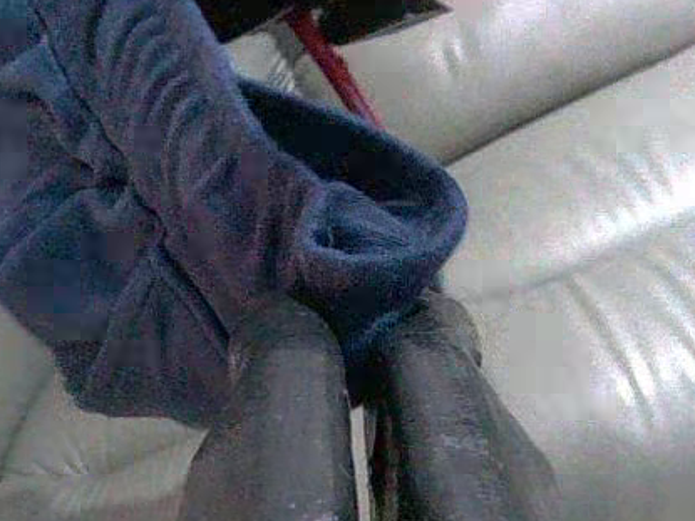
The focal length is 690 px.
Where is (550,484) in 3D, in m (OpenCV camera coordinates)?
(0.019, 0.021, 0.063)

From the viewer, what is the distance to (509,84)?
88.8 cm

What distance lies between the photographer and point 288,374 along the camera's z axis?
68 mm

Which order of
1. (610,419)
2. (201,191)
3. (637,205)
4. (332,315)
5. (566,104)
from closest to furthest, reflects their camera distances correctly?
(332,315), (201,191), (610,419), (637,205), (566,104)

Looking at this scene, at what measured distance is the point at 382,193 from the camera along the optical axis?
4.23 inches

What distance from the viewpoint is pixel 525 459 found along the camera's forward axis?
0.063 m

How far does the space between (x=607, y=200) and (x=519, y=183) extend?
0.107 meters

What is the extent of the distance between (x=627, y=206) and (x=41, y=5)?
639 mm

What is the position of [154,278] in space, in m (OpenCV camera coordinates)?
(-0.041, 0.004, 0.141)

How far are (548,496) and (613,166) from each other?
0.735 meters

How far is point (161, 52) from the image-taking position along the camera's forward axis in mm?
123

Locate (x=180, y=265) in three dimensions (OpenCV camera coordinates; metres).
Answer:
(-0.033, 0.001, 0.133)

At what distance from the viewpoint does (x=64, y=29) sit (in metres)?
0.149

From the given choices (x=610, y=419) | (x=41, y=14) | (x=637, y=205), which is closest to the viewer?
(x=41, y=14)

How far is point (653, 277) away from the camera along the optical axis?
1.936 ft

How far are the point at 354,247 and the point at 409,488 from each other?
0.036 metres

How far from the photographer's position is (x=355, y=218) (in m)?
0.091

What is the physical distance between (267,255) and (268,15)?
0.112 metres

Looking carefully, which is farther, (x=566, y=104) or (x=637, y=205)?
(x=566, y=104)

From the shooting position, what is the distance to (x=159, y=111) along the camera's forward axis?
12.2 centimetres

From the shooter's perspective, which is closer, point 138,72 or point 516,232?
point 138,72

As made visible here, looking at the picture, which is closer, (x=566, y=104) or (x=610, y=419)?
(x=610, y=419)

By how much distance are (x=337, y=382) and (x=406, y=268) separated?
0.062ft
